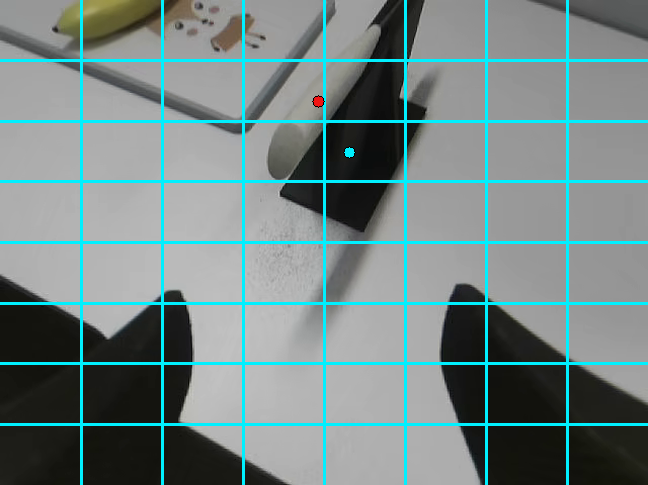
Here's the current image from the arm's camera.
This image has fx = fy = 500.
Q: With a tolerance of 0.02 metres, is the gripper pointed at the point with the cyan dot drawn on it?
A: No
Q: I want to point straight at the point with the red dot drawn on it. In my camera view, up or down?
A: Head up to aim at the point with the red dot drawn on it.
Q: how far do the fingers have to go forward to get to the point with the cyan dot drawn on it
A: About 0.256 metres along the axis.
